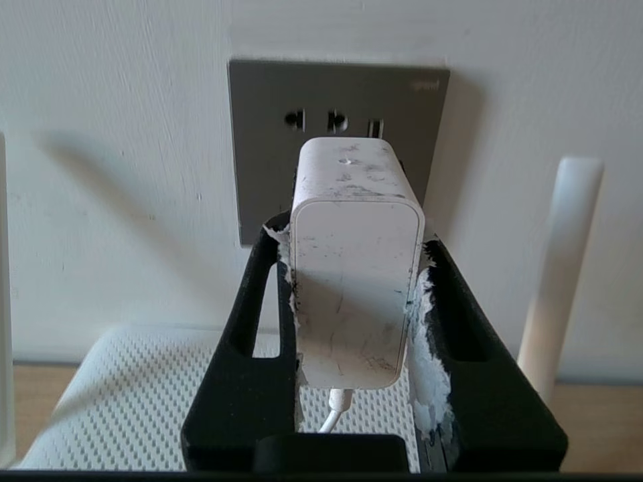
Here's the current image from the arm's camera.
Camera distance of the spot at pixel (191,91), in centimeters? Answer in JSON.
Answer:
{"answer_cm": 19.3}
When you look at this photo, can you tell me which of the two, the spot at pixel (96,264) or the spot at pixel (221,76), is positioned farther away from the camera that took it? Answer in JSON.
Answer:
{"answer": "spot at pixel (96,264)"}
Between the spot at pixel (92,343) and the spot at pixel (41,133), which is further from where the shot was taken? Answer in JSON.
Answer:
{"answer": "spot at pixel (92,343)"}
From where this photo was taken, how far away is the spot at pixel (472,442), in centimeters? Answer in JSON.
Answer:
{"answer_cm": 6.5}
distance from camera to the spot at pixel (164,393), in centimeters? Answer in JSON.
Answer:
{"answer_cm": 23.6}
